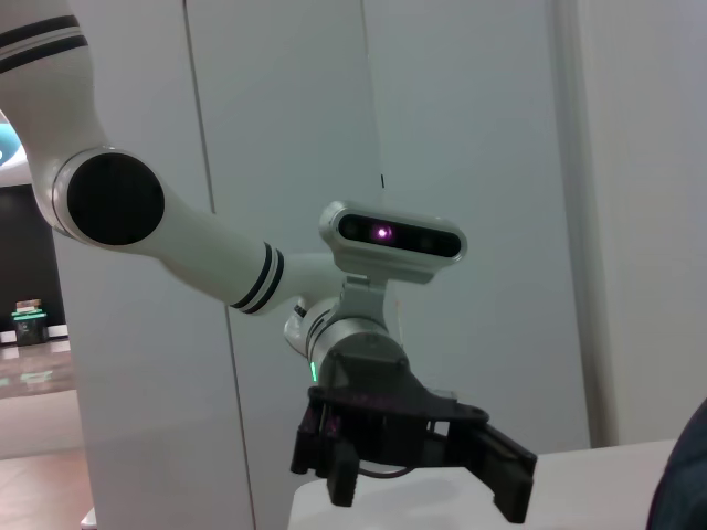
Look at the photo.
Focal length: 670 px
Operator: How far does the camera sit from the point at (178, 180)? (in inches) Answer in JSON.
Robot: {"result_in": 59.1}
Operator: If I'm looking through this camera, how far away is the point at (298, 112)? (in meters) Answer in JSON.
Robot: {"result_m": 1.471}
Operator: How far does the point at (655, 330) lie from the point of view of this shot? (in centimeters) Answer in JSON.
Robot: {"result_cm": 111.4}
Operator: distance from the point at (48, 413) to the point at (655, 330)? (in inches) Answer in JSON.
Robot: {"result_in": 119.6}
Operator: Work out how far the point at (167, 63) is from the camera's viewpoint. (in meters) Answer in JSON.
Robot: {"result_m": 1.488}
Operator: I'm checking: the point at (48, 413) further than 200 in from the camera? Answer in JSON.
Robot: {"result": false}
